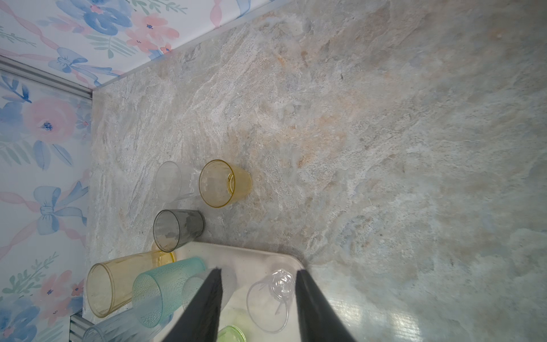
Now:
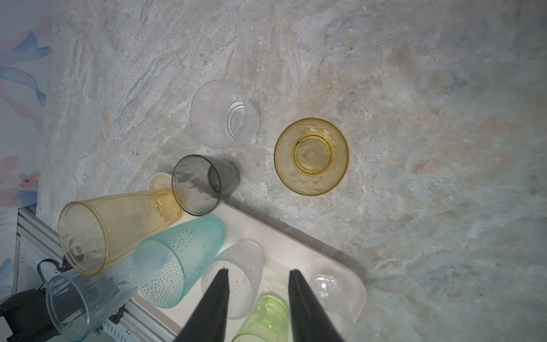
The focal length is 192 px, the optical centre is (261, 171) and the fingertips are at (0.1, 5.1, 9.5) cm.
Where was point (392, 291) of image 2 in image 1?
[326, 261]
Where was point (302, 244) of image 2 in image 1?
[253, 250]
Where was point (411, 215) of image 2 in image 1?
[310, 196]
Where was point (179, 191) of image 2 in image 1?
[159, 240]
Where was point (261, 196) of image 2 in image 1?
[220, 226]
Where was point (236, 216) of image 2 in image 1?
[208, 250]
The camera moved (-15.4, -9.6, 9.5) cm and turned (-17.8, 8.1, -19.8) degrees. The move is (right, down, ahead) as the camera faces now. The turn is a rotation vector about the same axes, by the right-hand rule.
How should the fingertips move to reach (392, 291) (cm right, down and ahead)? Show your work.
Same point in image 1: (326, 261)
Lens distortion: small
Without the rotation = (326, 261) rotated by (17.8, -8.1, 19.8) degrees = (272, 205)
Disparity in x = 272 − 392 = -120 px
Pixels from centre = 272 − 261 = 11 px
Depth = (focal length × move right − pixels from centre × move ahead) ÷ disparity = (192 × (-15.4) − 11 × 9.5) ÷ (-120) = (-2956.8 − 104.5) ÷ (-120) = -3061.3 ÷ (-120) = 25.5 cm
Right of the camera ≈ 17.4 cm
Down from the camera ≈ 14.9 cm
Offset = (right, down, depth) − fingertips = (17.4, 14.9, 25.5) − (0.1, 5.1, 9.5) = (17.3, 9.8, 16.0) cm
Would the fingertips close on that exact spot? no
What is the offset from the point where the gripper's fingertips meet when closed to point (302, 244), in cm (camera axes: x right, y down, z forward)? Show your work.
Same point in image 1: (253, 250)
Lens distortion: small
Without the rotation = (253, 250) rotated by (17.8, -8.1, 19.8) degrees = (212, 177)
Disparity in x = 212 − 302 = -90 px
Pixels from centre = 212 − 261 = -49 px
Depth = (focal length × move right − pixels from centre × move ahead) ÷ disparity = (192 × (-15.4) − (-49) × 9.5) ÷ (-90) = (-2956.8 − (-465.5)) ÷ (-90) = -2491.3 ÷ (-90) = 27.7 cm
Right of the camera ≈ 5.9 cm
Down from the camera ≈ 9.9 cm
Offset = (right, down, depth) − fingertips = (5.9, 9.9, 27.7) − (0.1, 5.1, 9.5) = (5.8, 4.8, 18.2) cm
Would the fingertips close on that exact spot? no
